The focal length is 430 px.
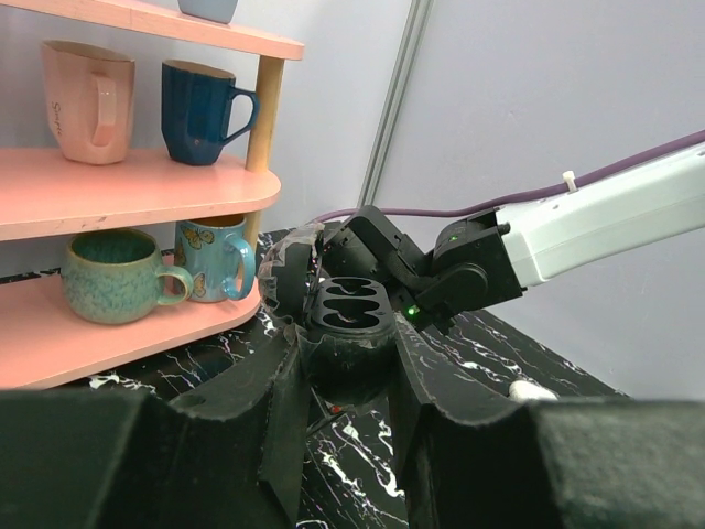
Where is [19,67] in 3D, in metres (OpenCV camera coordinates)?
(-0.370, -0.222, 0.470)

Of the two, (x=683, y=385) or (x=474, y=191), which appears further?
(x=474, y=191)

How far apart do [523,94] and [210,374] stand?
0.686 meters

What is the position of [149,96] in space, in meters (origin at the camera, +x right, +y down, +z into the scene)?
(-0.282, -0.237, 0.586)

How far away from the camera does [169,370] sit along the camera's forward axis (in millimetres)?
495

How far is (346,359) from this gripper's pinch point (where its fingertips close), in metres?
0.045

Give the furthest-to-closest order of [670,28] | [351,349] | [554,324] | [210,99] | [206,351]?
[554,324], [670,28], [206,351], [210,99], [351,349]

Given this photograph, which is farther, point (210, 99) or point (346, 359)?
point (210, 99)

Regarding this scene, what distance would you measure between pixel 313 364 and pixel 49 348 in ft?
1.504

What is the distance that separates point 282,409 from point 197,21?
1.328 feet

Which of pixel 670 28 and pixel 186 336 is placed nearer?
pixel 186 336

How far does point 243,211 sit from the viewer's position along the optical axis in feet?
1.596

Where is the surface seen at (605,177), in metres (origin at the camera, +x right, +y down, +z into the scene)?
(0.187, -0.067, 0.316)

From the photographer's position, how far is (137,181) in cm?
45.5

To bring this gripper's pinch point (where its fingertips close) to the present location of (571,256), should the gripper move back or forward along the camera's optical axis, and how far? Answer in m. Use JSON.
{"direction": "forward", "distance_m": 0.171}

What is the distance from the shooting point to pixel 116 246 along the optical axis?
51.1cm

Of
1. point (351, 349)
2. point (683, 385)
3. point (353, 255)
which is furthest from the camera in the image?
point (683, 385)

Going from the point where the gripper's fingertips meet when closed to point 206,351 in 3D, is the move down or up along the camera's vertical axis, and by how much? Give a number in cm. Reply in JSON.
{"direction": "down", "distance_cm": 8.4}

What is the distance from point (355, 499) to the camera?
0.411 meters

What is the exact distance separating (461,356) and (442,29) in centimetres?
62.6

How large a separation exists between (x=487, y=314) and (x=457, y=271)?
504mm

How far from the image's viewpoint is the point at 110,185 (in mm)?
431

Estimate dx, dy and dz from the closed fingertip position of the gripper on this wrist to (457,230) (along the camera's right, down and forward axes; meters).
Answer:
(0.089, -0.051, 0.212)

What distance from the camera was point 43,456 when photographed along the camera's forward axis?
3.2 centimetres

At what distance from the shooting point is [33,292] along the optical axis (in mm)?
510

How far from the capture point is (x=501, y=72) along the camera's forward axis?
0.773 meters

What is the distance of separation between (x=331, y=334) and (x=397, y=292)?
0.265 metres
